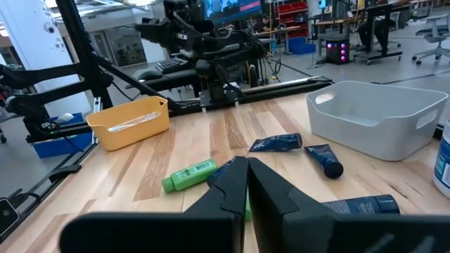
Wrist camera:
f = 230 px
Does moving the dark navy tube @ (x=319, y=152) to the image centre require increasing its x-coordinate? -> No.
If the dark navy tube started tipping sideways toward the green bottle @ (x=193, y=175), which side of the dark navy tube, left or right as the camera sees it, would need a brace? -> Left.
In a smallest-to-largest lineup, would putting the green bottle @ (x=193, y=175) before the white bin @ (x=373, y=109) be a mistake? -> No.
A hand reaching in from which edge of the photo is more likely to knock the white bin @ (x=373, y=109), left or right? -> Right.
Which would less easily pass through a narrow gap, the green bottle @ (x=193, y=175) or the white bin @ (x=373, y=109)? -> The white bin.
